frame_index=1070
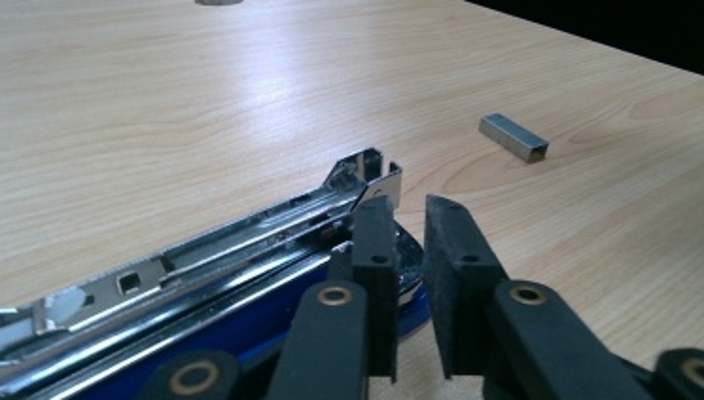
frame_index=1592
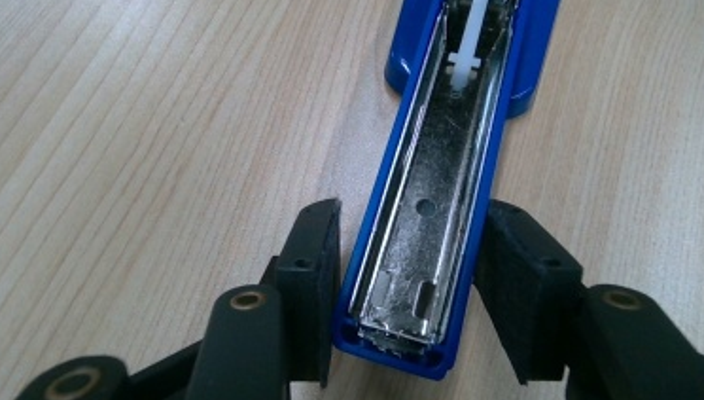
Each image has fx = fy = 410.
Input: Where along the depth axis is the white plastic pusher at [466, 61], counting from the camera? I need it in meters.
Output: about 0.103 m
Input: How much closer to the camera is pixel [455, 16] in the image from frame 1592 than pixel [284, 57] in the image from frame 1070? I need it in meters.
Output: 0.192 m
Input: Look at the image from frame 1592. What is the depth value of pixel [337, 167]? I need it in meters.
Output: about 0.133 m
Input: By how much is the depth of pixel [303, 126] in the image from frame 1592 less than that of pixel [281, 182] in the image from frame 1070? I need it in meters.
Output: 0.040 m
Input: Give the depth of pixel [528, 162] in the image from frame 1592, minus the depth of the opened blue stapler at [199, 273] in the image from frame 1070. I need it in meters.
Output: 0.031 m
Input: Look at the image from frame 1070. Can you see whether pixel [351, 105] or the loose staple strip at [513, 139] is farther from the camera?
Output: pixel [351, 105]
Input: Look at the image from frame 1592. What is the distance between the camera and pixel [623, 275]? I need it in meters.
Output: about 0.115 m
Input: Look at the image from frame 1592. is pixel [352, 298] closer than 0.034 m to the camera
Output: nope
